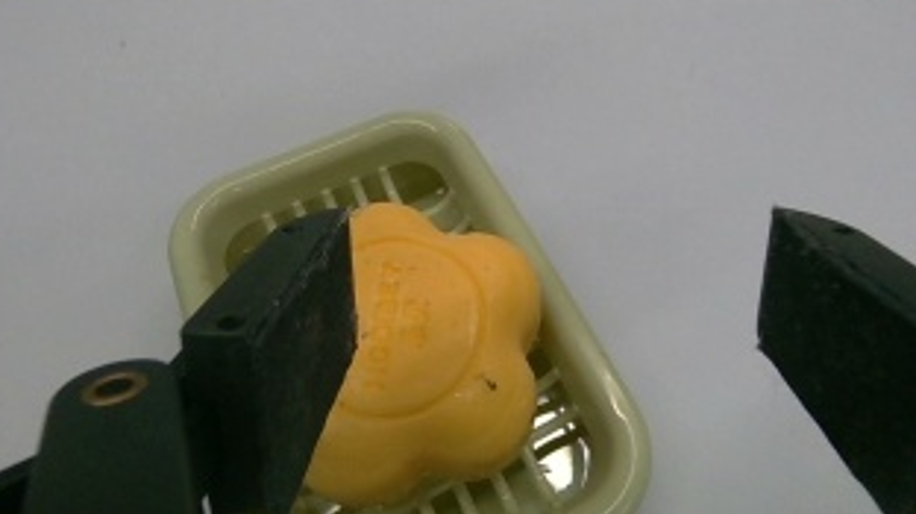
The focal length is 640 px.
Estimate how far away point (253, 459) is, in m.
0.069
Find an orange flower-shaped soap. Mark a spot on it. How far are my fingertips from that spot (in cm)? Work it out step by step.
Where the fingertips would meet: at (544, 257), depth: about 11.4 cm
Orange flower-shaped soap: at (433, 415), depth: about 12.1 cm
Forward = object depth - fingertip depth = 12.1 - 11.4 = 0.7 cm
Right of the fingertips: about -2.1 cm
Down from the fingertips: about 3.1 cm
Distance = sqrt(forward^2 + right^2 + down^2) = sqrt(0.7^2 + (-2.1)^2 + 3.1^2) = 3.8 cm
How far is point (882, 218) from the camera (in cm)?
20.3
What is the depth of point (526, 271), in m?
0.141
